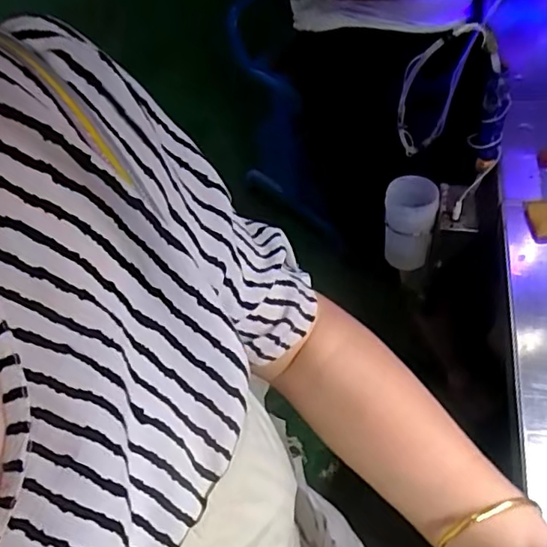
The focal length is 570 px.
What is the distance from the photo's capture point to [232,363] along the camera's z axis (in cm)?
25.7

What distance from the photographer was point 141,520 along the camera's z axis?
23.2 cm

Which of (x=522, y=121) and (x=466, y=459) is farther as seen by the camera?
(x=522, y=121)

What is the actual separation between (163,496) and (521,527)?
0.181 metres

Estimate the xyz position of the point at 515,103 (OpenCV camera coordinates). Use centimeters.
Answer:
(34.1, -23.9, 80.3)

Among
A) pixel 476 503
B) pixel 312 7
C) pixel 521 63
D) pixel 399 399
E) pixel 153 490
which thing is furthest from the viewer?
pixel 312 7

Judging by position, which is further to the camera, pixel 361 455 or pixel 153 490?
pixel 361 455

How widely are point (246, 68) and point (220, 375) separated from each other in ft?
3.647

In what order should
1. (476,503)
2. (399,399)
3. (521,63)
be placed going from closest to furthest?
(476,503) < (399,399) < (521,63)

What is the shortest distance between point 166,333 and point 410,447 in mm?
162

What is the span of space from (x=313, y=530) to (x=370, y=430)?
0.572 feet

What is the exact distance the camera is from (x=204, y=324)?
24.9 centimetres

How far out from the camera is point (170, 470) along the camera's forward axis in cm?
23.8

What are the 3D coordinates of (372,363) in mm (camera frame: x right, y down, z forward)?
(60, 54, 347)

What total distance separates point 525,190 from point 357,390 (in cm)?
50.9

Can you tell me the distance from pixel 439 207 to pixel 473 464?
20.36 inches

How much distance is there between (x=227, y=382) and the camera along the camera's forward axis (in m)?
0.257

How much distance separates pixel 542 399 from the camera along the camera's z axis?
1.833ft

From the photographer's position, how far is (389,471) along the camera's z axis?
0.330m

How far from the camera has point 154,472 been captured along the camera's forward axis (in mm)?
235

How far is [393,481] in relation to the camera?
0.330 m

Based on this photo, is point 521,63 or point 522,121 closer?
point 522,121

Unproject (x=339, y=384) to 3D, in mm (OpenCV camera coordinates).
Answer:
(39, 67, 342)
